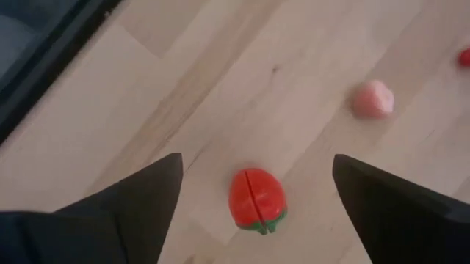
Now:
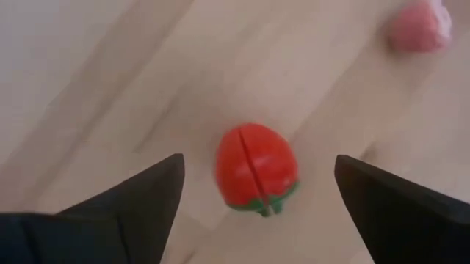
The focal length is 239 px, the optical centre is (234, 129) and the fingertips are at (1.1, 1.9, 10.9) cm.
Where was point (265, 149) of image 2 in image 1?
[263, 187]
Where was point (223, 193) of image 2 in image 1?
[234, 217]
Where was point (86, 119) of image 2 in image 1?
[142, 162]
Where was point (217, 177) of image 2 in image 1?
[231, 206]
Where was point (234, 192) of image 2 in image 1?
[241, 217]
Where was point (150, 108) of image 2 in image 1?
[185, 155]
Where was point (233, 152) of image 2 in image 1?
[241, 189]
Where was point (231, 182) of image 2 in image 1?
[239, 210]
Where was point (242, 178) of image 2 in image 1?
[247, 207]
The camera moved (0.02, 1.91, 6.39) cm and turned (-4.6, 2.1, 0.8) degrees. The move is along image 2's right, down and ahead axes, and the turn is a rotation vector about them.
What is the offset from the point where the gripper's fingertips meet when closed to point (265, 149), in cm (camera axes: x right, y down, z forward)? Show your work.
In image 1: (263, 187)
Lens distortion: small
With the camera's turn undone = (263, 187) rotated by (4.6, -2.1, -0.8) degrees = (254, 167)
Disparity in y = 167 - 149 = 18 px
Pixels from centre = 167 - 129 = 38 px
Depth = (focal length * move down - pixels from centre * move ahead) / disparity = (239 * 1.91 - 38 * 6.39) / 18 = (456.49 - 242.82) / 18 = 213.67 / 18 = 11.9 cm
Right of the camera = (x - centre x) * depth / focal length = (265 - 234) * 11.9 / 239 = 1.5 cm
Down from the camera = (y - centre y) * depth / focal length = (149 - 129) * 11.9 / 239 = 1.0 cm
From the fingertips = (right, down, depth) - fingertips = (1.5, 1.0, 11.9) - (1.1, 1.9, 10.9) = (0.4, -0.9, 1.0) cm
Between the fingers? maybe
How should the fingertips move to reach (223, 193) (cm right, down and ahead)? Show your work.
In image 1: (234, 217)
Lens distortion: small
With the camera's turn undone = (234, 217) rotated by (4.6, -2.1, -0.8) degrees = (226, 196)
Disparity in x = 226 - 223 = 3 px, too small to triangulate
Depth by eye ≈ 12.0 cm
Right of the camera = (x - centre x) * depth / focal length = (223 - 234) * 12.0 / 239 = -0.6 cm
Down from the camera = (y - centre y) * depth / focal length = (193 - 129) * 12.0 / 239 = 3.2 cm
From the fingertips = (right, down, depth) - fingertips = (-0.6, 3.2, 12.0) - (1.1, 1.9, 10.9) = (-1.7, 1.3, 1.1) cm
Between the fingers? maybe
